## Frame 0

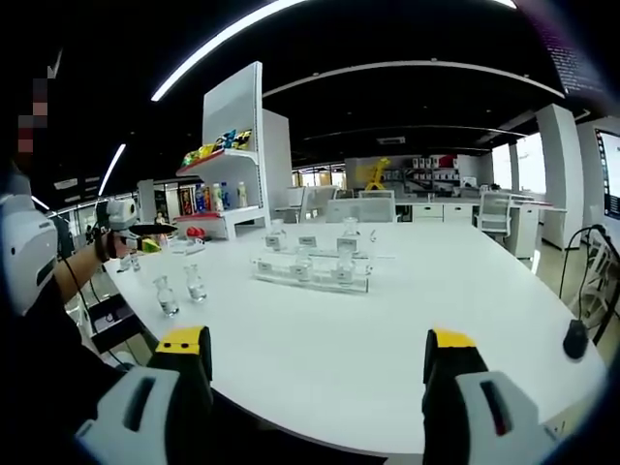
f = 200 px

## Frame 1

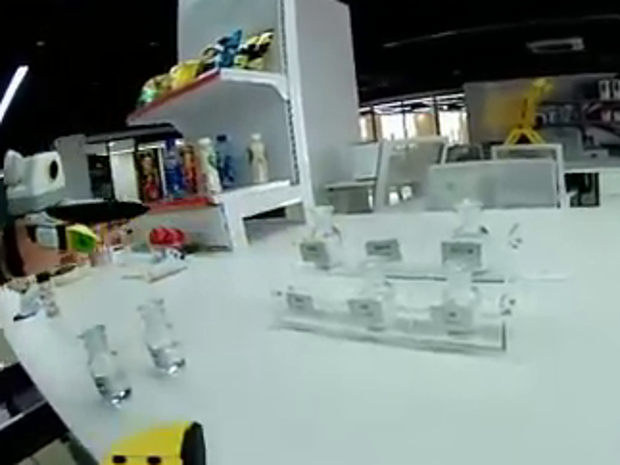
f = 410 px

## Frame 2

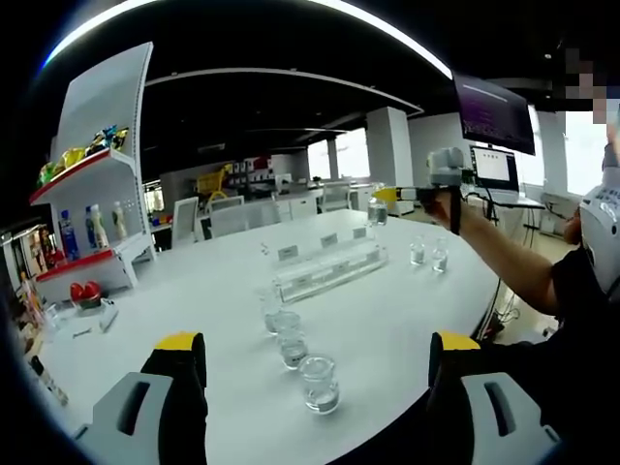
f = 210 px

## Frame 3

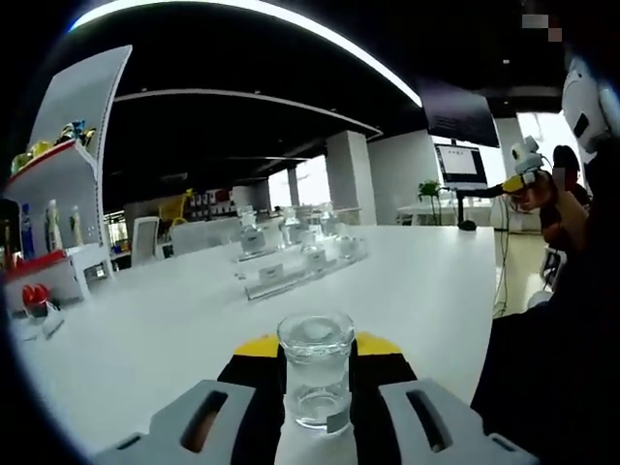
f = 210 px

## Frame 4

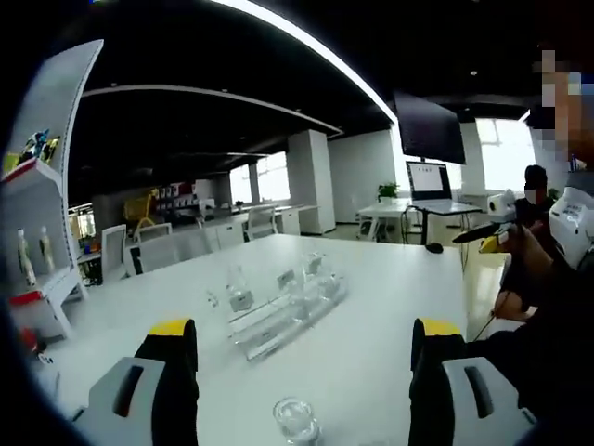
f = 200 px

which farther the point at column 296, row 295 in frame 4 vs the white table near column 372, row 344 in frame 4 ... the point at column 296, row 295 in frame 4
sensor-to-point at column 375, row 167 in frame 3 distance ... 17.7 feet
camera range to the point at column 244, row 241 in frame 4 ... 9.0 feet
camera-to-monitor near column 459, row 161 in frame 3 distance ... 2.8 feet
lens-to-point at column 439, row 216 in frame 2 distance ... 1.2 feet
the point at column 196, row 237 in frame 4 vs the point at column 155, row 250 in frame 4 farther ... the point at column 196, row 237 in frame 4
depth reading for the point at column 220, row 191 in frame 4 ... 19.6 feet
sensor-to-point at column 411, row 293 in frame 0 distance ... 1.3 feet
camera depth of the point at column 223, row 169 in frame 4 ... 19.6 feet
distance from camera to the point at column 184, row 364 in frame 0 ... 0.2 feet
